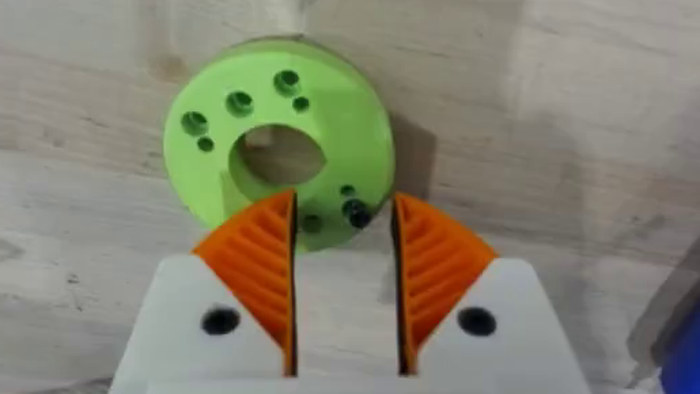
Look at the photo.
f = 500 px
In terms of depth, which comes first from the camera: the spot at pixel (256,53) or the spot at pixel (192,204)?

The spot at pixel (256,53).

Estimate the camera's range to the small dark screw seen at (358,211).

20.8 cm.

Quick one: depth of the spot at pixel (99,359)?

28.6 cm.

